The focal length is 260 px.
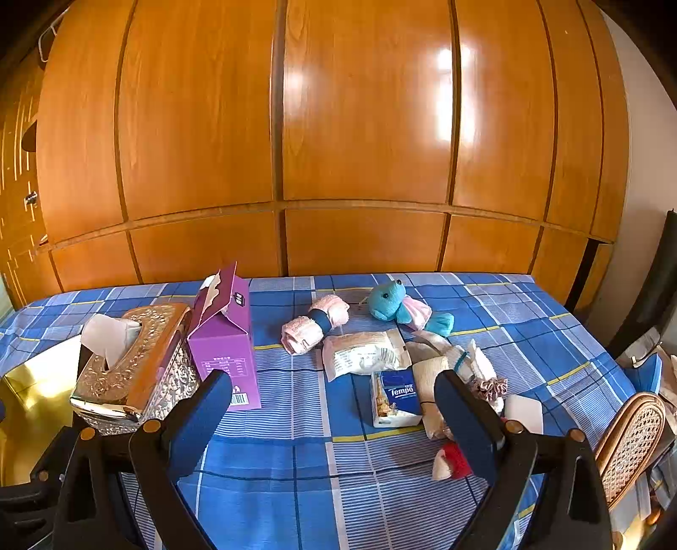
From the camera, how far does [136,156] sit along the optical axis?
1.246ft

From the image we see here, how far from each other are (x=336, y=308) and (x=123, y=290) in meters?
0.537

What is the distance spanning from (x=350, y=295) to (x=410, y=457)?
0.328m

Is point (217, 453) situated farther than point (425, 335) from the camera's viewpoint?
No

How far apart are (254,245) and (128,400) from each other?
42.5 cm

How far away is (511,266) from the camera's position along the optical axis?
0.621 m

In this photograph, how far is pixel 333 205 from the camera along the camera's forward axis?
51.5 centimetres

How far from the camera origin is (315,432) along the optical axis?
268mm

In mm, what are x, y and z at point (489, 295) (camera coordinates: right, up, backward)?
(342, -4, -493)

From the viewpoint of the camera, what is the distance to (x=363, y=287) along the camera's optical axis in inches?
21.10

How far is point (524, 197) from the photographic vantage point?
0.528 metres

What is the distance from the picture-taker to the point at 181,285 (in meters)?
0.515

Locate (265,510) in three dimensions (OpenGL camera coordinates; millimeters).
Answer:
(-67, -210, -177)

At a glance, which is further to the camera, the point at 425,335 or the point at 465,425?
the point at 425,335

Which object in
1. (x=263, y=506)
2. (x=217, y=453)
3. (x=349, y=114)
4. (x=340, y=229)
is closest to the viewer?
(x=263, y=506)

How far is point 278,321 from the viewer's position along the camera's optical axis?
429 millimetres

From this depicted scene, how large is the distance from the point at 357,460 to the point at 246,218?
0.479m

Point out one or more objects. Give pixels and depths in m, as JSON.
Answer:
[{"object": "small mauve scrunchie", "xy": [488, 386], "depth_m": 0.246}, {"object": "table", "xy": [304, 439], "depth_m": 0.260}, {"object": "white plastic packet", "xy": [363, 355], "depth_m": 0.339}]
